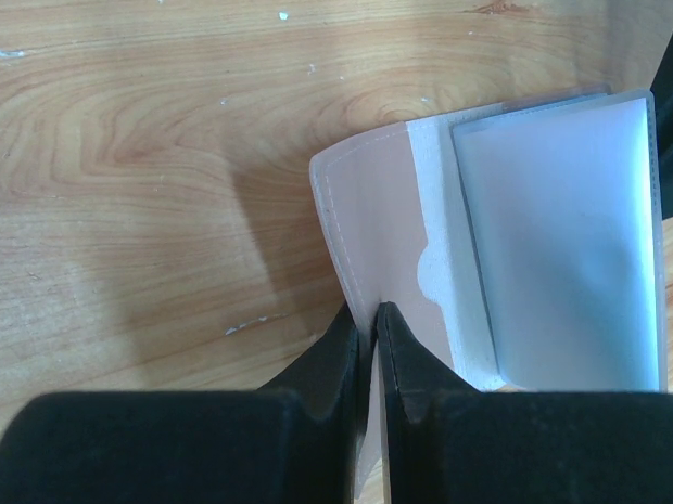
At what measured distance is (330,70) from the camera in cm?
14.2

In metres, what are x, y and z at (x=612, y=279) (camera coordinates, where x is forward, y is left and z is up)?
(0.126, -0.078, -0.008)

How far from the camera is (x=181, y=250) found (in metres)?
0.132

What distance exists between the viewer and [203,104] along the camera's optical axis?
13.0 centimetres

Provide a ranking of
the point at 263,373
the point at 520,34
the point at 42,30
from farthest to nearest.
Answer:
the point at 520,34 > the point at 263,373 > the point at 42,30

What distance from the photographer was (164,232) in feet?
0.426

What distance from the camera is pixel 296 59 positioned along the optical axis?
0.454 feet

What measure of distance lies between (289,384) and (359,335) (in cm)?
4.1

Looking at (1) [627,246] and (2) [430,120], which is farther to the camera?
(2) [430,120]

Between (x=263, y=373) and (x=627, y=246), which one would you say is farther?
(x=263, y=373)

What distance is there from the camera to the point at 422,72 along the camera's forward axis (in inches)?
6.06

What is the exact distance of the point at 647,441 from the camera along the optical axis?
0.030 metres

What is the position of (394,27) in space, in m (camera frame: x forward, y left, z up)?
(0.149, -0.019, 0.072)

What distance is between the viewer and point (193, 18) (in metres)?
0.127

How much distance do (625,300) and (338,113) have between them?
0.100 m

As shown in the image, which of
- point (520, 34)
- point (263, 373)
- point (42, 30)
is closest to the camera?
point (42, 30)

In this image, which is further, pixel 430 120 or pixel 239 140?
pixel 430 120

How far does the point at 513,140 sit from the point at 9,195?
13.3 cm

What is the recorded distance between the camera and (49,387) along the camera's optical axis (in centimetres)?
12.4

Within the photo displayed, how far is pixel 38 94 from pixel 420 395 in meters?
0.112

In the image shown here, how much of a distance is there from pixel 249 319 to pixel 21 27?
3.54 inches

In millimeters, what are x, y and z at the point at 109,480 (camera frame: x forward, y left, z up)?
(31, 15, -15)

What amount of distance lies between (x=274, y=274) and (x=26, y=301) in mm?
61
